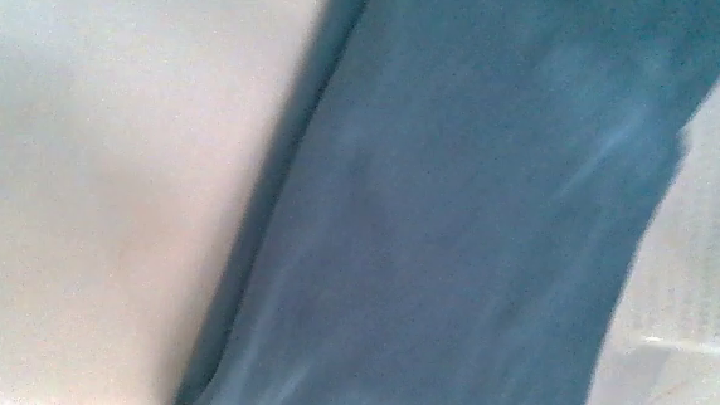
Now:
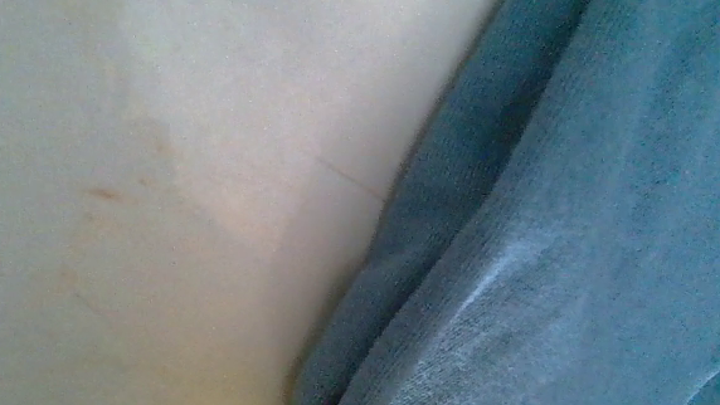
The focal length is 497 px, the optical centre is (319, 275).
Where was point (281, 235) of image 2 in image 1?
[205, 255]
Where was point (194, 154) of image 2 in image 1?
[161, 227]
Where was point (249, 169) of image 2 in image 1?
[185, 229]
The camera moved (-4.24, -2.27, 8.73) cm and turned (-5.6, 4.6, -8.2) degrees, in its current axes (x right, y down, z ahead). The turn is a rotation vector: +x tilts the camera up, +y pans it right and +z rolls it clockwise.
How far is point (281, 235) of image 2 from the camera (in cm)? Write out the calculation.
Same point in image 1: (205, 255)
Lens distortion: small
With the camera's turn undone = (205, 255) rotated by (5.6, -4.6, 8.2) degrees = (169, 186)
Disparity in x = 169 - 281 = -112 px
Pixels from centre = 169 - 319 = -150 px
Depth = (focal length * move right - pixels from centre * move ahead) / disparity = (497 * (-4.24) - (-150) * 8.73) / (-112) = (-2107.28 - (-1309.5)) / (-112) = -797.78 / (-112) = 7.1 cm
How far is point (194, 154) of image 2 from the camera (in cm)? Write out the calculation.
Same point in image 1: (161, 227)
Lens distortion: small
With the camera's turn undone = (161, 227) rotated by (5.6, -4.6, 8.2) degrees = (125, 149)
Disparity in x = 125 - 194 = -69 px
Pixels from centre = 125 - 319 = -194 px
Depth = (focal length * move right - pixels from centre * move ahead) / disparity = (497 * (-4.24) - (-194) * 8.73) / (-69) = (-2107.28 - (-1693.62)) / (-69) = -413.66 / (-69) = 6.0 cm
